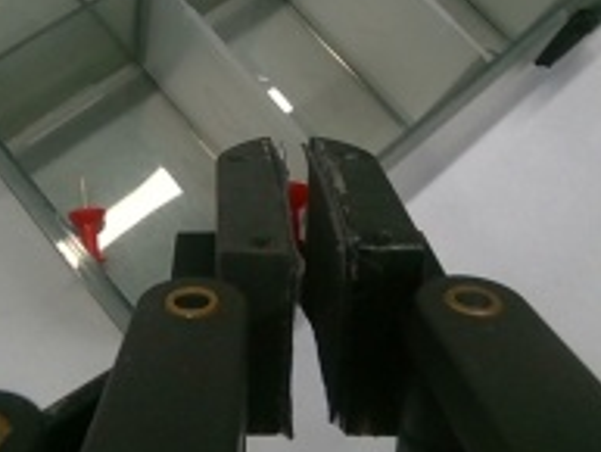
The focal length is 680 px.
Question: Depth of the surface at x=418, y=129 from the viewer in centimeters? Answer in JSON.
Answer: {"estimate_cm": 14.7}

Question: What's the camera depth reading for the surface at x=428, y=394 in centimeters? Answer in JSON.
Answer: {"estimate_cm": 7.6}

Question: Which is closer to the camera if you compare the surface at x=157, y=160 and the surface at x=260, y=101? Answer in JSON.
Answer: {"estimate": "surface at x=260, y=101"}

